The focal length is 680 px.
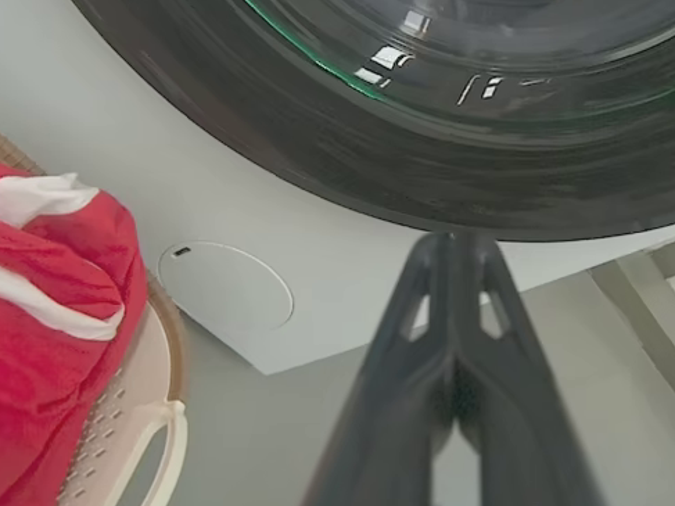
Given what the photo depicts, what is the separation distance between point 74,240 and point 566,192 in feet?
0.888

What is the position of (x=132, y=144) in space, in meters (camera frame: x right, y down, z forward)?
(-0.137, -0.074, 0.479)

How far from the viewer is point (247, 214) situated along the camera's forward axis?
0.503m

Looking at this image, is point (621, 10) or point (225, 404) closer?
point (621, 10)

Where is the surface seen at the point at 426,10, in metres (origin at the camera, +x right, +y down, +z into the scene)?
(0.050, -0.138, 0.372)

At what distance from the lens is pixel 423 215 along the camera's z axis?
406 millimetres

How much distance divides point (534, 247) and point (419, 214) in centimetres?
10.3

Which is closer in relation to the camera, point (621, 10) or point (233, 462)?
point (621, 10)

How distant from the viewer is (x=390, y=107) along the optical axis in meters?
0.371

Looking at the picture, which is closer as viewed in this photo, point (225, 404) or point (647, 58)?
point (647, 58)

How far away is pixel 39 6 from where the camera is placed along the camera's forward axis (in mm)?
411

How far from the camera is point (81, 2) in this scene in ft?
1.189

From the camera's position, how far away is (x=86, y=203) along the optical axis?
15.06 inches

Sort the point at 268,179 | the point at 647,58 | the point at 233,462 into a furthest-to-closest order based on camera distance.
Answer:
the point at 233,462
the point at 268,179
the point at 647,58

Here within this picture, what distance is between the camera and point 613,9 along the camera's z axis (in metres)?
0.329

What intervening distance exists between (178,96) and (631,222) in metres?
0.269

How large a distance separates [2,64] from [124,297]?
0.583 ft

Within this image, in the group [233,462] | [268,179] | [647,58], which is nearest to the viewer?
[647,58]

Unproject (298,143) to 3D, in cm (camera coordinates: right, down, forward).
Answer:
(-2.2, -6.3, 39.4)

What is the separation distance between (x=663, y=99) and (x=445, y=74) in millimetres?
119

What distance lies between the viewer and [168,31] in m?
0.364

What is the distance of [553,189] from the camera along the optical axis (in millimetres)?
374

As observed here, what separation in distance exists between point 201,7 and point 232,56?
1.17 inches
